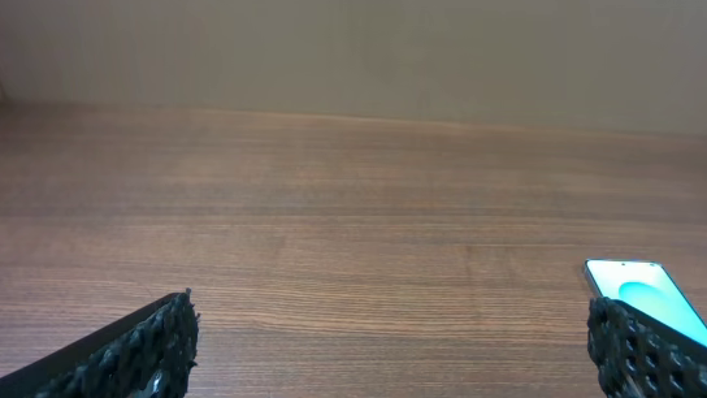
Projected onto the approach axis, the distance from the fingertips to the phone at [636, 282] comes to 0.20 m.
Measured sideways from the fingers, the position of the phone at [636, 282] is 0.20 m right.
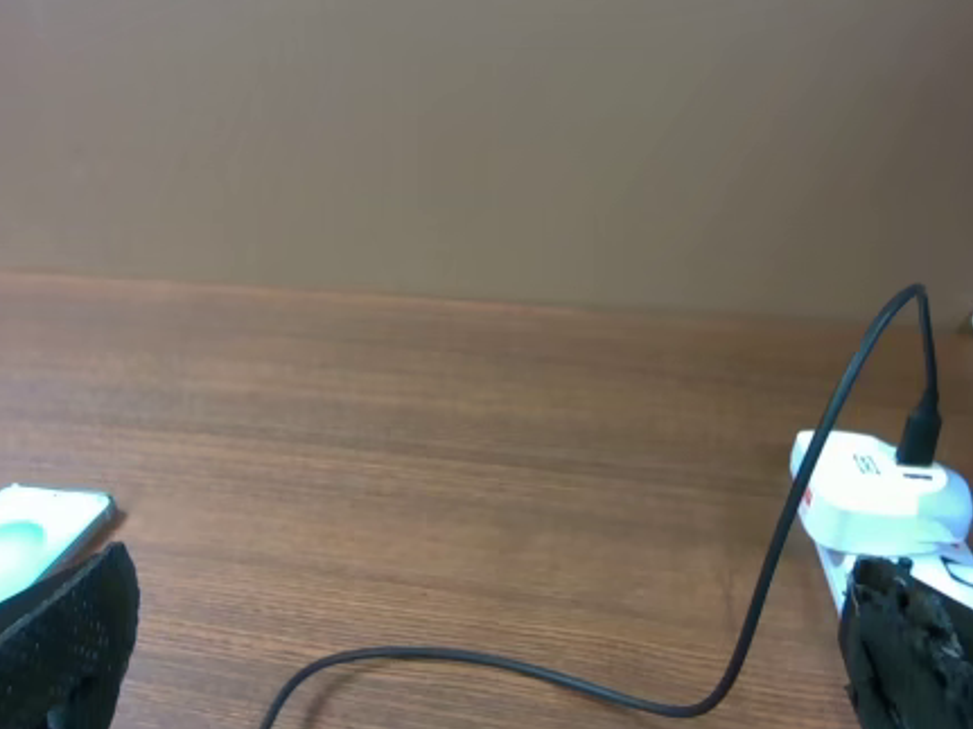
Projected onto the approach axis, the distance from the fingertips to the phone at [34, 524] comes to 0.22 m.
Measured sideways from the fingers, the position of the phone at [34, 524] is 0.23 m left.
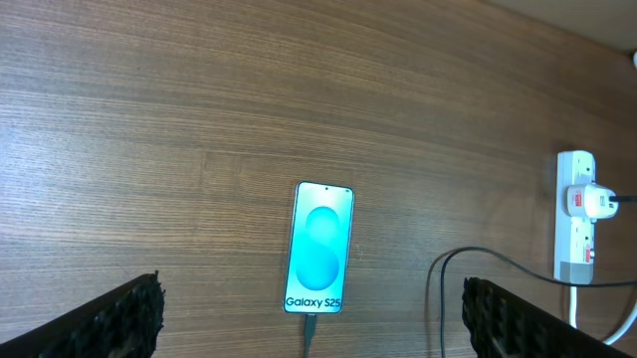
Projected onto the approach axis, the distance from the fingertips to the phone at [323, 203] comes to 0.25 m.
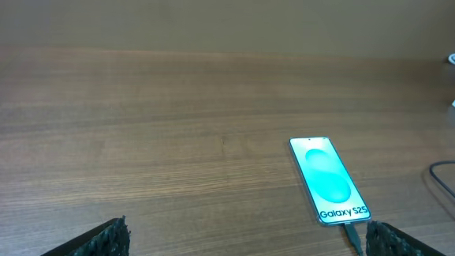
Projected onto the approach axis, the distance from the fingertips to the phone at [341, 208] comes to 0.18 m.
